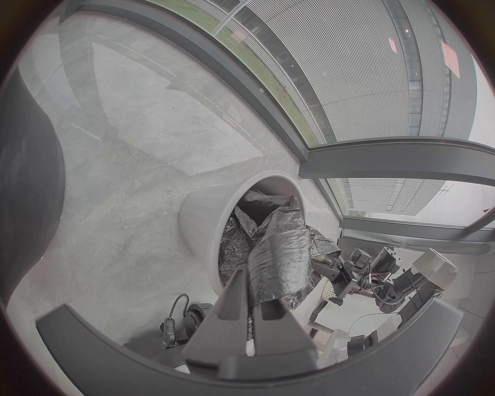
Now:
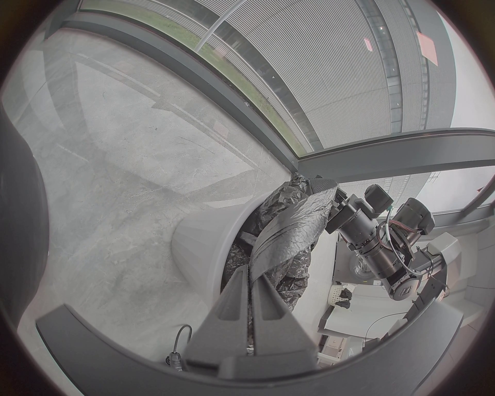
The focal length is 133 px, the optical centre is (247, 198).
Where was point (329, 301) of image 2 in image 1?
[323, 296]
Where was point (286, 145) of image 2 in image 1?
[298, 134]
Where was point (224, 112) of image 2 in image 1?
[239, 96]
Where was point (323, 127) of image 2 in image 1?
[335, 120]
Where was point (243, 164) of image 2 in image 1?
[253, 148]
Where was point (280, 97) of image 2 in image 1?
[295, 87]
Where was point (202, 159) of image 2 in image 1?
[215, 139]
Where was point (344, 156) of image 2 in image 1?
[354, 151]
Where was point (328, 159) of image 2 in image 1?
[337, 152]
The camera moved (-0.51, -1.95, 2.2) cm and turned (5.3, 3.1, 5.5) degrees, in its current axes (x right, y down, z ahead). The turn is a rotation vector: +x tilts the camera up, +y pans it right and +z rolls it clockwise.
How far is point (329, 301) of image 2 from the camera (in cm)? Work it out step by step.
In image 1: (323, 296)
Lens distortion: too large to triangulate
Estimated depth ≈ 141.9 cm
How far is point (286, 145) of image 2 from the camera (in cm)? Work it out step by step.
In image 1: (298, 134)
Lens distortion: too large to triangulate
Estimated depth ≈ 63.7 cm
